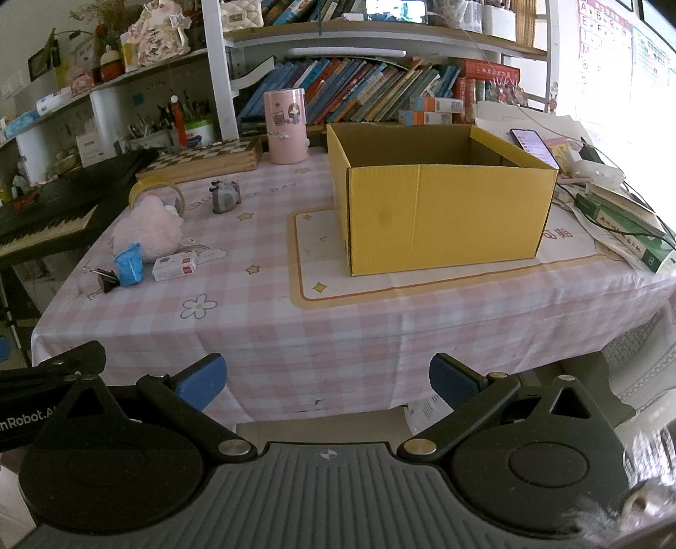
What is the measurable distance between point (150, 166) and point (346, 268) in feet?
1.901

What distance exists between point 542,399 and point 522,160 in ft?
1.174

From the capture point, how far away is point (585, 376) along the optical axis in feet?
2.500

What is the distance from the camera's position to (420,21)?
55.8 centimetres

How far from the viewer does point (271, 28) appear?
56.3 centimetres

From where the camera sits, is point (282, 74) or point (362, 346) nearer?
point (362, 346)

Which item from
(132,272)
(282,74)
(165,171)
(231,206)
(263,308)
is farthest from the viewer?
(282,74)

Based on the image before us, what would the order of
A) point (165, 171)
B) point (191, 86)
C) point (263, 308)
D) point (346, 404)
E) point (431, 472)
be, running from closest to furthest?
point (431, 472) < point (263, 308) < point (346, 404) < point (165, 171) < point (191, 86)

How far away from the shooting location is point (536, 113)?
23.11 inches

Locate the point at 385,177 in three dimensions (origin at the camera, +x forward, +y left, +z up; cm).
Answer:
(25.8, -5.1, 8.8)

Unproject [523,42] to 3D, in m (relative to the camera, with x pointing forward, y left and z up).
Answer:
(0.595, -0.587, 0.706)

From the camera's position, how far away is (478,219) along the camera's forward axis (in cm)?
28.9

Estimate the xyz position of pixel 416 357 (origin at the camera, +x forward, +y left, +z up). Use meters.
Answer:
(0.326, -0.098, -0.083)

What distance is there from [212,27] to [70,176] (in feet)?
1.944

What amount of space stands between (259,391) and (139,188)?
0.338m

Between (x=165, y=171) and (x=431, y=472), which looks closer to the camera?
(x=431, y=472)

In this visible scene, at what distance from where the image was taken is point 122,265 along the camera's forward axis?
326 mm

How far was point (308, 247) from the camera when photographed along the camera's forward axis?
375 mm

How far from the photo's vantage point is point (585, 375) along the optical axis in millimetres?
758

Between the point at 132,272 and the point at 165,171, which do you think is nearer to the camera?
the point at 132,272

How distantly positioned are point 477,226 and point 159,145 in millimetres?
927

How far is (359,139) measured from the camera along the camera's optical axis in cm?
43.1

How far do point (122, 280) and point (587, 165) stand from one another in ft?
2.741
